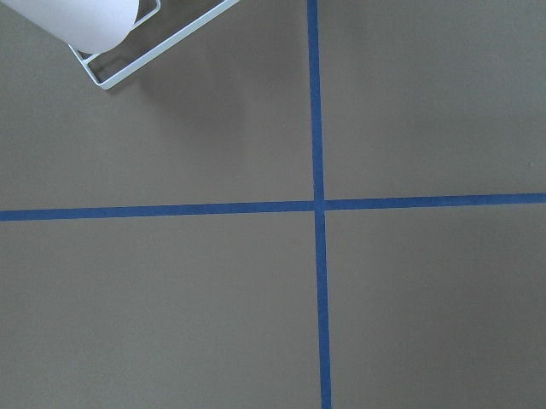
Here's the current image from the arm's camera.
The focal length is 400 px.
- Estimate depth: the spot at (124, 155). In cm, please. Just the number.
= 38.3
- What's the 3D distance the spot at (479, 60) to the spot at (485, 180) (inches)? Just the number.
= 4.6
